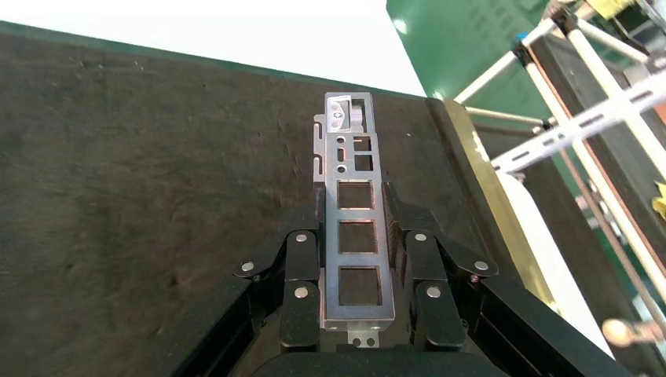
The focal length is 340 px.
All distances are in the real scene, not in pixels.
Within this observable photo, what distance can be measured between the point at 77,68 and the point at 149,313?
0.165 meters

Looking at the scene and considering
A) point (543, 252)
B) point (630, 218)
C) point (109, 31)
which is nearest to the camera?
point (109, 31)

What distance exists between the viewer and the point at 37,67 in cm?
21.0

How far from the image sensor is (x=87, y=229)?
7.54 inches

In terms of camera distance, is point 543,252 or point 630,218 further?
point 630,218

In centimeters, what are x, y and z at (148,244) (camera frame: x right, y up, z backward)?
(-11.1, -3.1, -20.4)

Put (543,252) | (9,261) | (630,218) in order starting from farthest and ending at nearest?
1. (630,218)
2. (543,252)
3. (9,261)

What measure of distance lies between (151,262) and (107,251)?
24 mm

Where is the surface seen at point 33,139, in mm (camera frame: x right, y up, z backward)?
(-173, 31, -195)

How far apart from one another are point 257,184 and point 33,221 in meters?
0.129

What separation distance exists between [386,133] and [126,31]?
9.93 inches

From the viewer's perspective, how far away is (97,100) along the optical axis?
0.723ft

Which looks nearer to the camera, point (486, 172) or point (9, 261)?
point (9, 261)

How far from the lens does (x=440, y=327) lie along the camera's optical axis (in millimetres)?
86

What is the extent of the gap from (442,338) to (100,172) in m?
0.214

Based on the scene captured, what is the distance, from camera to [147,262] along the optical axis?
0.200 meters

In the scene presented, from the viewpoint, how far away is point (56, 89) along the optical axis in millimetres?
210

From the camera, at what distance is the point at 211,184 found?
23.7 cm

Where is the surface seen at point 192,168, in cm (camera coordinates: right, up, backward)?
(-9.7, 1.7, -23.4)

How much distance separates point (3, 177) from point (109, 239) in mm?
61

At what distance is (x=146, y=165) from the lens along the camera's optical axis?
0.723 feet

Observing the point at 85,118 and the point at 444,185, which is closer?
the point at 85,118

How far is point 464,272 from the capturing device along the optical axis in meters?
0.107
